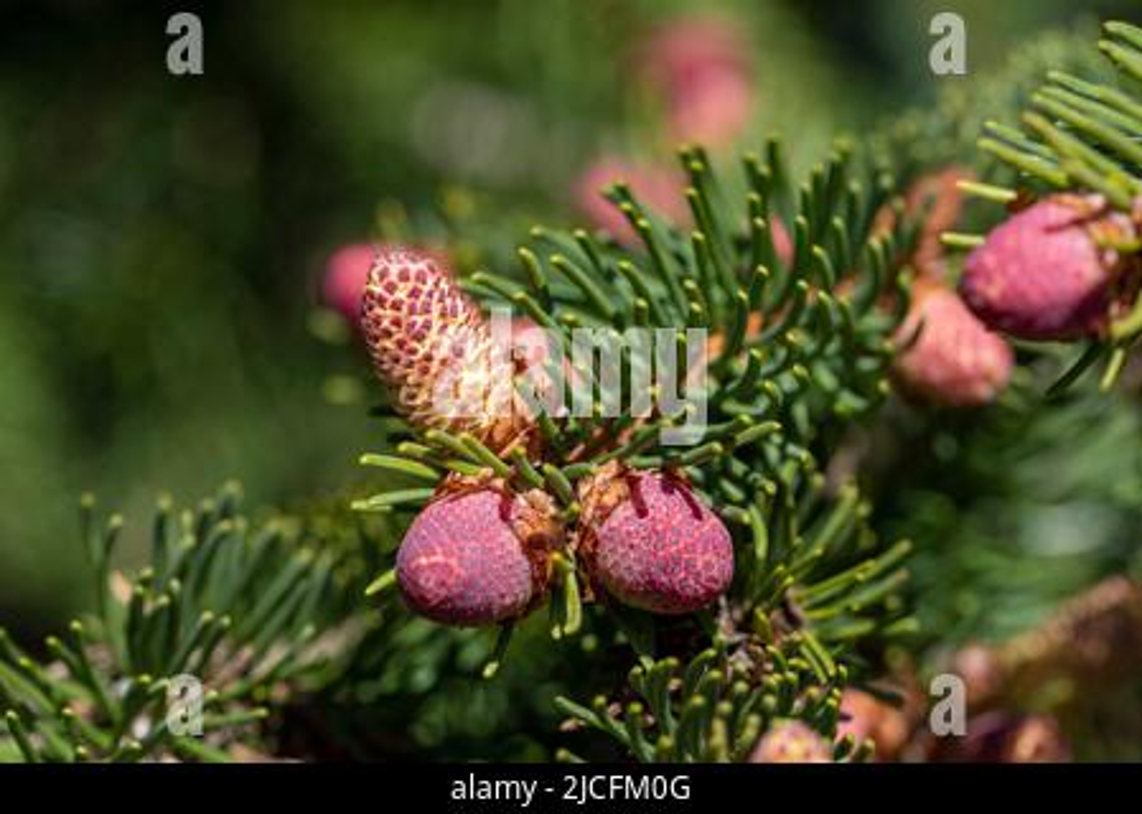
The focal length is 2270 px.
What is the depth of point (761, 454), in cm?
21.5
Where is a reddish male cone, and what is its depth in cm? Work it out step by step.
Location: (438, 349)
Edges: (375, 260), (502, 446)
Span in the image = sqrt((502 - 375)**2 + (446 - 260)**2) = 225 px
Real span ~ 2.0 cm
Depth = focal length * real span / span in the image = 2270 * 2.0 / 225 = 20.2 cm
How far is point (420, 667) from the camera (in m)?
0.236
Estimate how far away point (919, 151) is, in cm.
25.1
